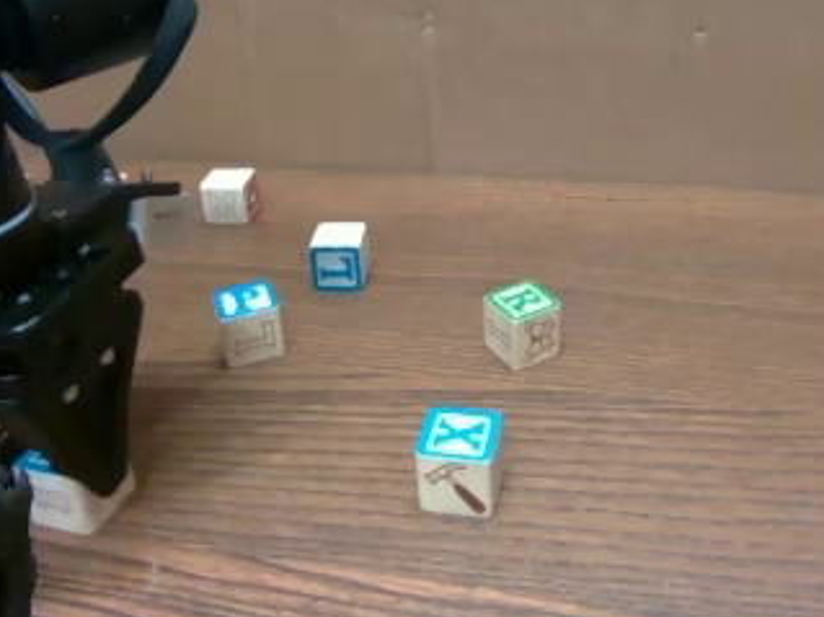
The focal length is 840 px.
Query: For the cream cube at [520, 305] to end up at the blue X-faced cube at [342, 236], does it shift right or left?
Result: left
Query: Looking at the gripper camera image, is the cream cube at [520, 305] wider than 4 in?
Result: no
